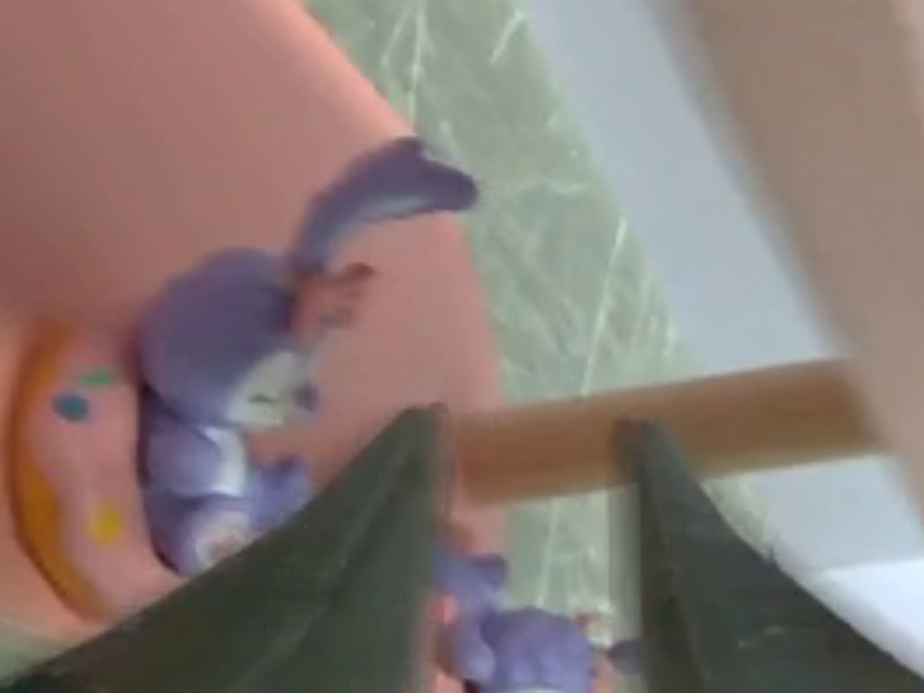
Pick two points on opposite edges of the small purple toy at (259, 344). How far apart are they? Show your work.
Physical size ≈ 7.6 cm
Endpoints: (150, 535), (367, 155)
Size in pixels = √((367 - 150)² + (535 - 155)²) = 438 px
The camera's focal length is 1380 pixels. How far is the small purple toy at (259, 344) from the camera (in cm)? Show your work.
Distance = focal length · physical size / size in pixels = 1380 · 7.6 / 438 = 23.9 cm
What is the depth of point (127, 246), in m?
0.276
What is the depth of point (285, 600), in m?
0.092
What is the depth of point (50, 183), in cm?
25.7
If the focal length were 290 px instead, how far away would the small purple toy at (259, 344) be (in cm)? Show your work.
Distance = focal length · physical size / size in pixels = 290 · 7.6 / 438 = 5.0 cm
